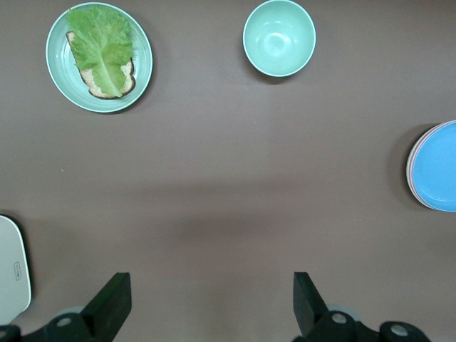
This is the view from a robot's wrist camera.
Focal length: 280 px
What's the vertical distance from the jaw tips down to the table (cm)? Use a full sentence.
The fingertips are 43.7 centimeters off the table.

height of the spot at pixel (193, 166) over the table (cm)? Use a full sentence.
Measured up from the table, the spot at pixel (193, 166) is at 0.0 centimeters.

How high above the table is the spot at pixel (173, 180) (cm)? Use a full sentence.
Measured up from the table, the spot at pixel (173, 180) is at 0.0 centimeters.

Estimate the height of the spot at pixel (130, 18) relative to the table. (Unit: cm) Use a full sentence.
Measured up from the table, the spot at pixel (130, 18) is at 1.9 centimeters.

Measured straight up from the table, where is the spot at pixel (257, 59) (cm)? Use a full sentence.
The spot at pixel (257, 59) is 2.1 centimeters above the table.

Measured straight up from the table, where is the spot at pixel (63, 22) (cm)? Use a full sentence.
The spot at pixel (63, 22) is 1.5 centimeters above the table.

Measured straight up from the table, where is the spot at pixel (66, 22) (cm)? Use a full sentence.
The spot at pixel (66, 22) is 1.5 centimeters above the table.

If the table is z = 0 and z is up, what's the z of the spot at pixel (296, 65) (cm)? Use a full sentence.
The spot at pixel (296, 65) is 3.0 centimeters above the table.

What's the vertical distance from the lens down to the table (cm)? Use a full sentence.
The camera is 58.8 centimeters above the table.

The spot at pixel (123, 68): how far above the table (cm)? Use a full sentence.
Relative to the table, the height of the spot at pixel (123, 68) is 1.7 centimeters.

